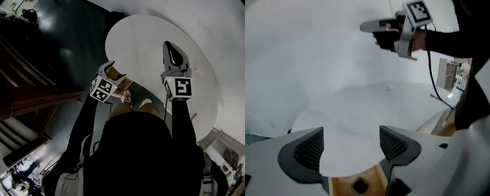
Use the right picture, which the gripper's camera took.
[request] Need depth of the point at <286, 53> from the camera.
A. 0.324 metres B. 0.182 metres
[reply] A.
[request] Estimate the camera's range to the point at <296, 68>.
A. 1.634 metres B. 3.225 metres C. 0.419 metres D. 0.828 metres
[reply] C.
[request] What depth does the camera see the point at <304, 37> at?
A. 0.208 metres B. 0.333 metres C. 0.081 metres D. 0.130 metres
[reply] B.
[request] camera to the point at <283, 92> longer than camera to the point at <288, 123>?
A. No B. Yes
[reply] A.
